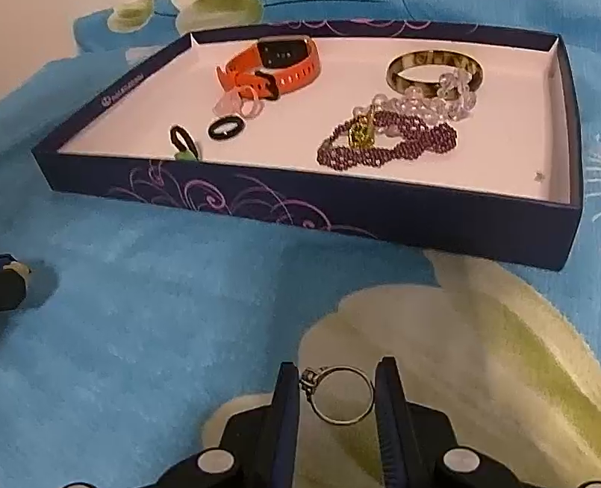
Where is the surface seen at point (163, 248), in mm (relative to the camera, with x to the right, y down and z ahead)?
(-63, 2, 204)

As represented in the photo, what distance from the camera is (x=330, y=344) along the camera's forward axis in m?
0.152

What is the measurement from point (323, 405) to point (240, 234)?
0.091 meters

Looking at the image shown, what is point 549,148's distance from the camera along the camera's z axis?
204mm

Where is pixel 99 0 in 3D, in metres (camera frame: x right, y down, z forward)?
(-0.286, -0.341, 0.532)

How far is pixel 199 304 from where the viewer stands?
0.578 feet

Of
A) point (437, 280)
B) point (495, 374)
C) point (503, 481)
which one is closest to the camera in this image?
point (503, 481)

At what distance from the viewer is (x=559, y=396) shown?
11.8cm

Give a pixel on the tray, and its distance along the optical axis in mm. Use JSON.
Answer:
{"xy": [369, 207], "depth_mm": 169}

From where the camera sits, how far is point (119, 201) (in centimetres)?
24.1

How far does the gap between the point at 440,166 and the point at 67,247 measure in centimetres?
19.5

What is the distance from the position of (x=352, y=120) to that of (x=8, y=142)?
329 millimetres

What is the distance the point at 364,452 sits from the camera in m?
0.121

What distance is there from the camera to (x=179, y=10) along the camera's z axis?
470 mm

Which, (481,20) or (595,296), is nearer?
(595,296)

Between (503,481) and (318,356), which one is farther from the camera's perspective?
(318,356)

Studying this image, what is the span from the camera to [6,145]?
0.359 m

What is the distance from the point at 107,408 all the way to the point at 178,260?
0.073 m

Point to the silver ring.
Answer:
(343, 393)
